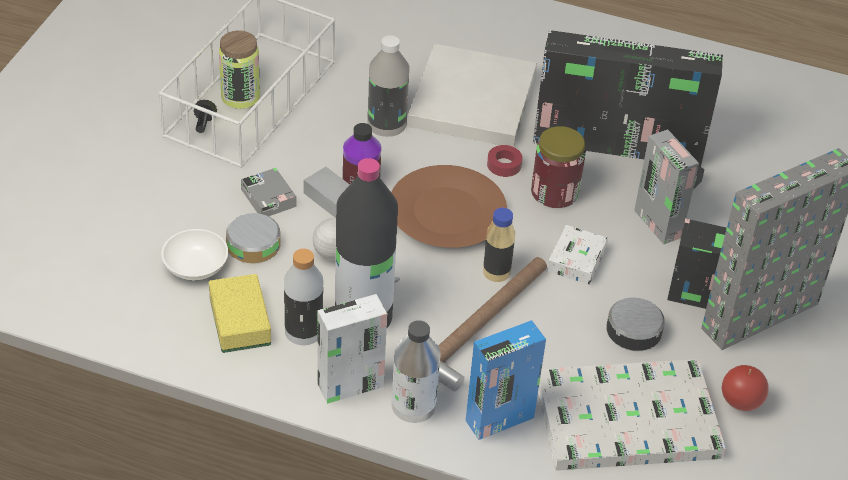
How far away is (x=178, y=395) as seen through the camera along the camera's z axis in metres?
2.411

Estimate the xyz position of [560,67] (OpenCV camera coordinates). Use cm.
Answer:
(22.2, -28.0, 268.4)

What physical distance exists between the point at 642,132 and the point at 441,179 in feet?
1.135

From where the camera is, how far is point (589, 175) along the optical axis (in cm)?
275.9

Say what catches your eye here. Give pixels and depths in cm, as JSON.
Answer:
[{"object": "bottle", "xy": [415, 374], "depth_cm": 229.7}]

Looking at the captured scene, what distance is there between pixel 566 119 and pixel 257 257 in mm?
580

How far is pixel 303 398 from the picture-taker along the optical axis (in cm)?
239.5

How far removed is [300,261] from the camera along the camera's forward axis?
7.750ft

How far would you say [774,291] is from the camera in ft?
8.096

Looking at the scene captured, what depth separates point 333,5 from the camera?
10.002 feet

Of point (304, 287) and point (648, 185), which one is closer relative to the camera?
point (304, 287)

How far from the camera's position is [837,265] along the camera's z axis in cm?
263.9

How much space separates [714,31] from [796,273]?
2224 mm

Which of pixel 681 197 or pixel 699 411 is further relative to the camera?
pixel 681 197

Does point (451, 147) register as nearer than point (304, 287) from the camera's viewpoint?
No

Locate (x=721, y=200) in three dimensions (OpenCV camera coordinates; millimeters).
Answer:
(492, -65, 2732)

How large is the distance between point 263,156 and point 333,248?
0.285 m

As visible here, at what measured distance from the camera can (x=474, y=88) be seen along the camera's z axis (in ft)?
9.375
